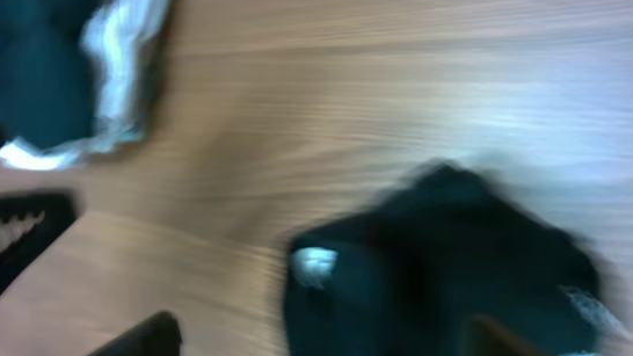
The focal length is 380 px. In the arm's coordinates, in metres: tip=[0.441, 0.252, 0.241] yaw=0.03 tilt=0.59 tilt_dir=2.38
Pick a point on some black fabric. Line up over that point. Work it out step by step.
Black fabric: at (34, 84)
Going straight down, the gripper lands at: (445, 230)
Offset right in the image ≈ -0.375 m
Offset up in the image ≈ 0.135 m
Image right, in the arm's axes = (cos(yaw), sin(yaw)) = (cos(0.03), sin(0.03)) = (1.000, 0.030)
Image up, in the arm's axes = (-sin(yaw), cos(yaw)) = (-0.030, 1.000)
Move = offset right · image right + offset up · image up = -0.375 · (1.000, 0.030) + 0.135 · (-0.030, 1.000) = (-0.379, 0.124) m
New position = tip + move = (0.441, 0.252) + (-0.379, 0.124) = (0.062, 0.376) m
Length of the move = √((-0.379)² + 0.124²) = 0.399 m
Lined up already (within 0.02 m)? 0.399 ≥ 0.02, so no
